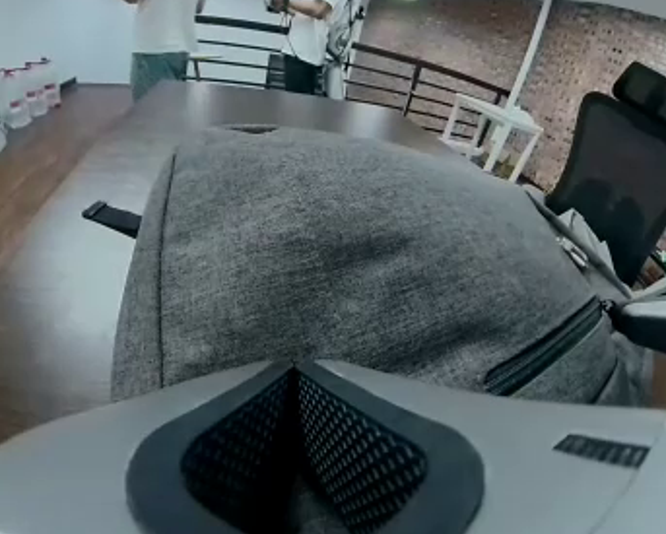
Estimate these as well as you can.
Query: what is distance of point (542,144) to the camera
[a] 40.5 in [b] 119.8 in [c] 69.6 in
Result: [b] 119.8 in
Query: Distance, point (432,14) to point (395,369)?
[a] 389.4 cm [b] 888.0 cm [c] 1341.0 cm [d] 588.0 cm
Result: [d] 588.0 cm
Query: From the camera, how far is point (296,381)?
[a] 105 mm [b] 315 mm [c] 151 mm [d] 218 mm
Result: [a] 105 mm
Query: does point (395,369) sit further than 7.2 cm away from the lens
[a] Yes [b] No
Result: [a] Yes
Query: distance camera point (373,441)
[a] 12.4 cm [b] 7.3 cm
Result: [b] 7.3 cm
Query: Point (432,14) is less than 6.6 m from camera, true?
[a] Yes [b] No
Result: [a] Yes
